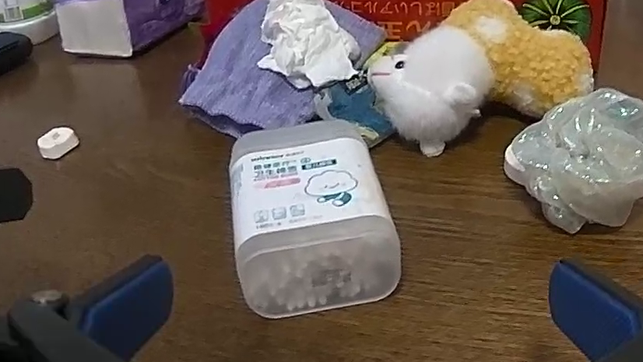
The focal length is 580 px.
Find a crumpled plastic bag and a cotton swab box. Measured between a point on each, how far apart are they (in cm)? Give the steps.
Crumpled plastic bag: pixel (595, 164), depth ~ 24.0 cm
Cotton swab box: pixel (310, 215), depth ~ 21.9 cm
Difference across the image ~ 12.3 cm
Depth difference = 24.0 - 21.9 = 2.1 cm
Straight-line distance = sqrt(difference across the image**2 + depth difference**2) = sqrt(12.3**2 + 2.1**2) = 12.5 cm
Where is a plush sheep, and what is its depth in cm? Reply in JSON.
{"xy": [486, 63], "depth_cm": 33.3}
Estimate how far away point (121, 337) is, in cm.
10.2
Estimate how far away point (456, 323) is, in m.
0.219
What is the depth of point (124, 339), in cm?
10.4
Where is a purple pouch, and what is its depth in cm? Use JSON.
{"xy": [268, 79], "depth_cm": 37.7}
